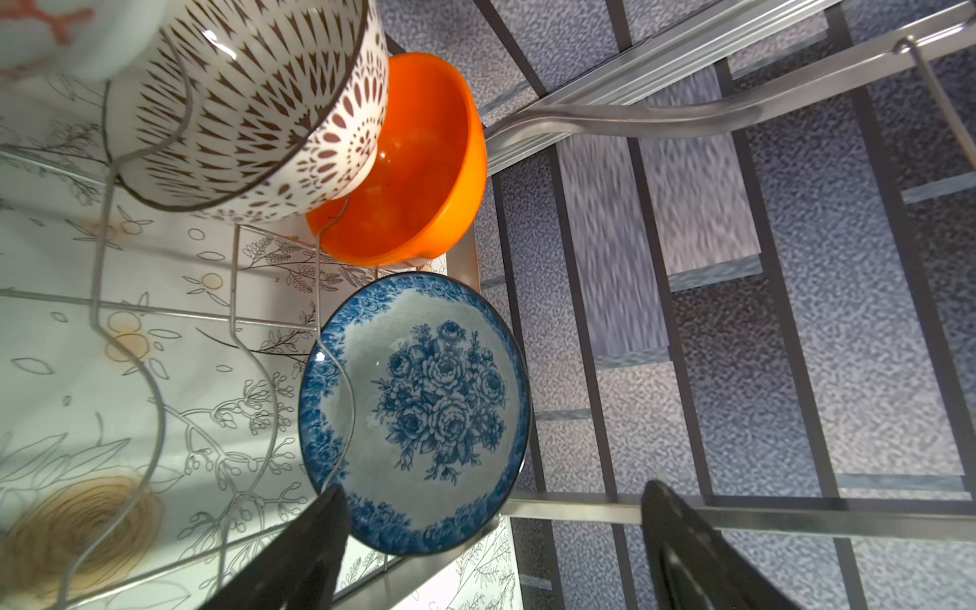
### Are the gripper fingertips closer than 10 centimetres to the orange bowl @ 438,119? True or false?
False

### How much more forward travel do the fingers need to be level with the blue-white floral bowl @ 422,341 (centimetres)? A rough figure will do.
Approximately 11 centimetres

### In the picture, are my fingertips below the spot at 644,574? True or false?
False

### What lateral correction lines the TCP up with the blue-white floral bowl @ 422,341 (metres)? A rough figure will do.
0.04 metres to the left

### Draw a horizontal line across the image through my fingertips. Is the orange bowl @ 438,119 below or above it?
Above

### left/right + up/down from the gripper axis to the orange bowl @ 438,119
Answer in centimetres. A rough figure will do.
3 centimetres to the left, 9 centimetres up

